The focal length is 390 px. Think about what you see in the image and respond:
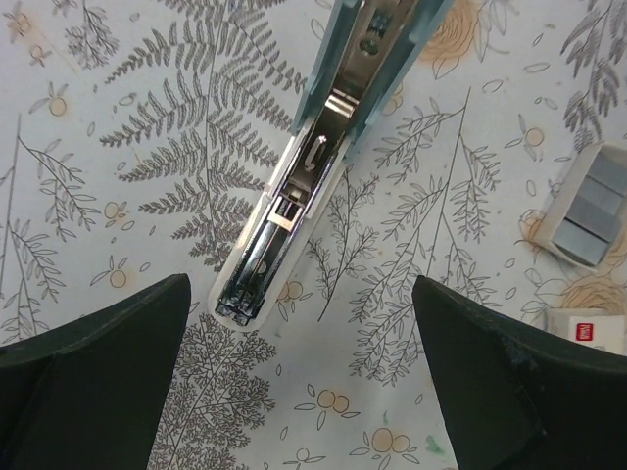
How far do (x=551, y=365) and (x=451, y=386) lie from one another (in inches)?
1.95

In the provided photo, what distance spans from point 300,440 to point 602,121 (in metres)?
0.224

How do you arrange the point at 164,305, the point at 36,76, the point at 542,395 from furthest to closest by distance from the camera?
the point at 36,76, the point at 164,305, the point at 542,395

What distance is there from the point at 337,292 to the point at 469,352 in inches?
3.78

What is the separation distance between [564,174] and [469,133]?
0.177 feet

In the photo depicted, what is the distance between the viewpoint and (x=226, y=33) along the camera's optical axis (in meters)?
0.185

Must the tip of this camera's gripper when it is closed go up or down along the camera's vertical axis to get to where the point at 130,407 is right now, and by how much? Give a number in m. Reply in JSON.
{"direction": "down", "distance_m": 0.026}

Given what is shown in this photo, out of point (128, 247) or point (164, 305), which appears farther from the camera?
point (128, 247)

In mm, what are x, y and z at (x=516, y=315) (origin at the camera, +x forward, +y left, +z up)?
(196, -109, -40)

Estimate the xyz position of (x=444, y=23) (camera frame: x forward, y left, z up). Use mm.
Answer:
(189, -69, 107)

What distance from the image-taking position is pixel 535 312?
196 millimetres

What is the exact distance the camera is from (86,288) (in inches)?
7.40

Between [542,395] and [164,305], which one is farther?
[164,305]

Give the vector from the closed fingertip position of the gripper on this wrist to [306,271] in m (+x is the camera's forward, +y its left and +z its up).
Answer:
(0.042, -0.002, 0.002)

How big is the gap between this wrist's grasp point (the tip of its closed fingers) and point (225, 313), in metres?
0.041

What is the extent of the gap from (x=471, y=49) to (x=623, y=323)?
15.2 centimetres

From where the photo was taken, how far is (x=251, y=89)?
0.187 meters

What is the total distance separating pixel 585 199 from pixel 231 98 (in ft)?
0.582

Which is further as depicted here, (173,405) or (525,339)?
(173,405)

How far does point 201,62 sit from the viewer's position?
0.185 meters

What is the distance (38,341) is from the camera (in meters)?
0.083

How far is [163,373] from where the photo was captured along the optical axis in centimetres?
12.2

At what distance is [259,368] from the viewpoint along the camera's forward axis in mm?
193

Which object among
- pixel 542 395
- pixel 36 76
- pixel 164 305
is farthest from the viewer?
pixel 36 76

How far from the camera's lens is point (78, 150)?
185 millimetres

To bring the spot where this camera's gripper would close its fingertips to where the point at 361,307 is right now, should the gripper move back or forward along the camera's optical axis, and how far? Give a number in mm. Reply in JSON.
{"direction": "forward", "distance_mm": 44}

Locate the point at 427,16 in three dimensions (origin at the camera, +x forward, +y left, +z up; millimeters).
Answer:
(103, -33, 60)
